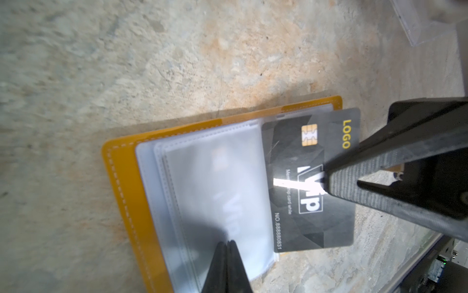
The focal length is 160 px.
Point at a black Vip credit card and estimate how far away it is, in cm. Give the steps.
Pixel: (312, 217)
Edges: (310, 115), (324, 247)
Span in the image = sqrt((324 - 310)**2 + (247 - 115)**2) = 133 px
Real span ~ 8.4 cm
Distance from the camera = focal length * real span / span in the image = 160 * 8.4 / 133 = 10.1 cm
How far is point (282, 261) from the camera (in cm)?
12.9
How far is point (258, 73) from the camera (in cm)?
9.9
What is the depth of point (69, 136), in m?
0.066
